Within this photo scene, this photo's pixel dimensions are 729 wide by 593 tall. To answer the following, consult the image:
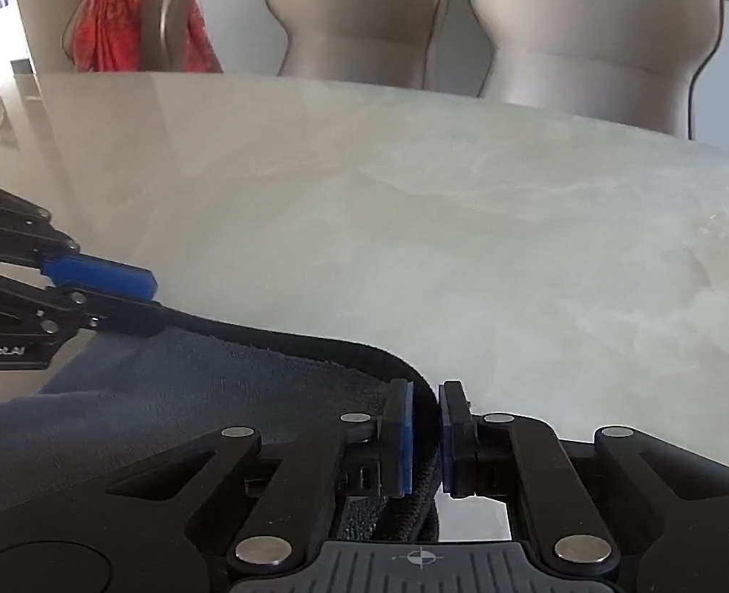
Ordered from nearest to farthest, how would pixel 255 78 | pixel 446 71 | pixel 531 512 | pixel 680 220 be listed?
pixel 531 512
pixel 680 220
pixel 255 78
pixel 446 71

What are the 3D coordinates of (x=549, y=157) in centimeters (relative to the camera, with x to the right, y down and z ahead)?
(13.5, -10.2, 37.0)

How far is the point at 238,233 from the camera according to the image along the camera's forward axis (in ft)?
1.14

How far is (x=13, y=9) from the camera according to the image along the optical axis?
2273mm

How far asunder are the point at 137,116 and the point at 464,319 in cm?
48.6

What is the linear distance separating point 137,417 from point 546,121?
0.38 metres

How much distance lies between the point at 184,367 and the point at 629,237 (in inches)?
9.90

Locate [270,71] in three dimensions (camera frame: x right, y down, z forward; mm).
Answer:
(-297, -673, 1522)

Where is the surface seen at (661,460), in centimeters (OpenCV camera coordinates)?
(4.7, 2.7, 7.4)

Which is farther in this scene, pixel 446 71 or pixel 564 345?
pixel 446 71

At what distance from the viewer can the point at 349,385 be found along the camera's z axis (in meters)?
0.19

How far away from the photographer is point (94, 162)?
1.587ft

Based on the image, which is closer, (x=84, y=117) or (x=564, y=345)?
(x=564, y=345)

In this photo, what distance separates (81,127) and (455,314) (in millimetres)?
547

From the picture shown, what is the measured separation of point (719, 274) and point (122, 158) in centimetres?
50.5

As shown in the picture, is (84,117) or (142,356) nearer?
(142,356)

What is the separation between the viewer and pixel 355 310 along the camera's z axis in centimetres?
27.9

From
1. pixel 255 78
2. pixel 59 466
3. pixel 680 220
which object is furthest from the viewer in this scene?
pixel 255 78

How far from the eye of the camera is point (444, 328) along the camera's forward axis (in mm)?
260

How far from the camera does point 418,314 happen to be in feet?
0.89

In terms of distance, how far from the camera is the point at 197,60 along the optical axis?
120.8 cm

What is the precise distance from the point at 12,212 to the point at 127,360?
0.09 metres

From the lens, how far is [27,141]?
0.59 m
